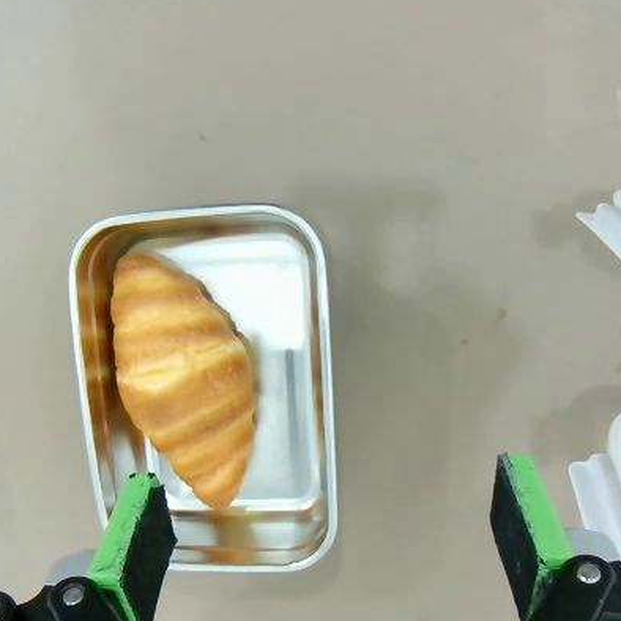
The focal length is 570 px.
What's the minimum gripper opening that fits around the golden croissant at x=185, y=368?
7.3 cm.
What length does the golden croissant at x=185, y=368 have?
12.1 cm.
